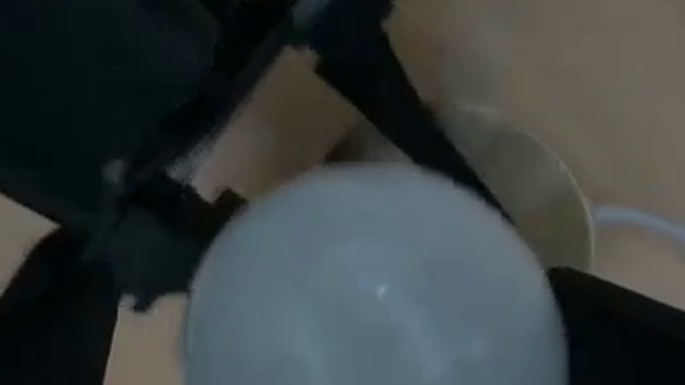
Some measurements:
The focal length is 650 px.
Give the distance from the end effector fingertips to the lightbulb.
2.1cm
